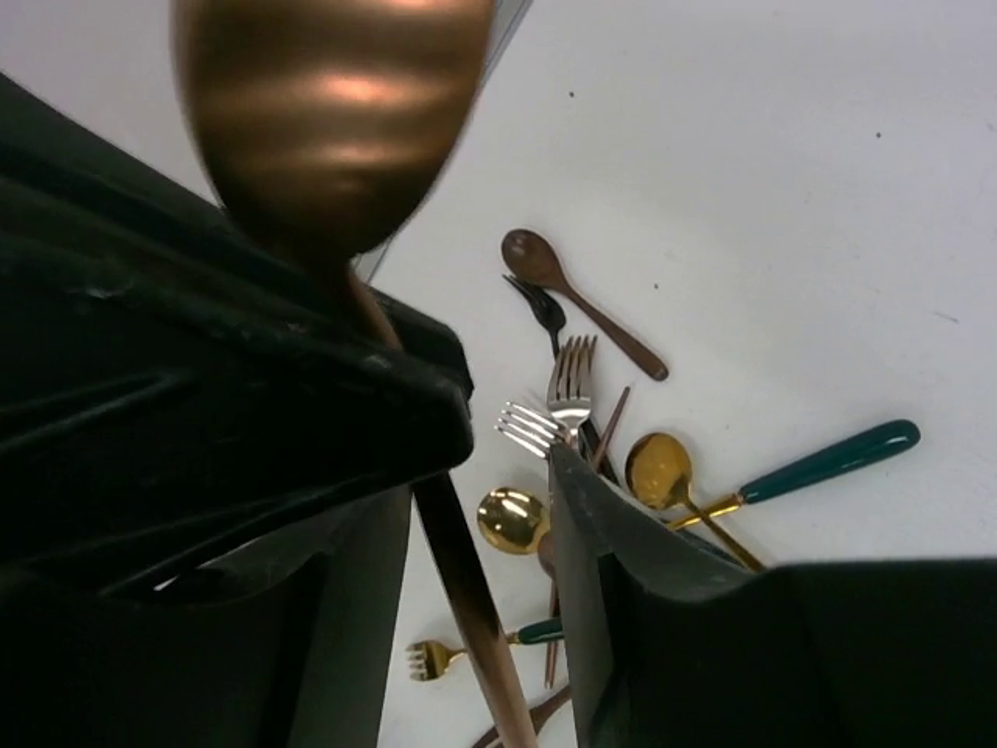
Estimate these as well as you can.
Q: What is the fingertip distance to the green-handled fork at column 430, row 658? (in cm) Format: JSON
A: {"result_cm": 29.3}
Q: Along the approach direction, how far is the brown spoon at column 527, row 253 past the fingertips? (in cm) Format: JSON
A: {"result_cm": 26.2}
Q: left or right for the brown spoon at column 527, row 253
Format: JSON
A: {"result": "right"}
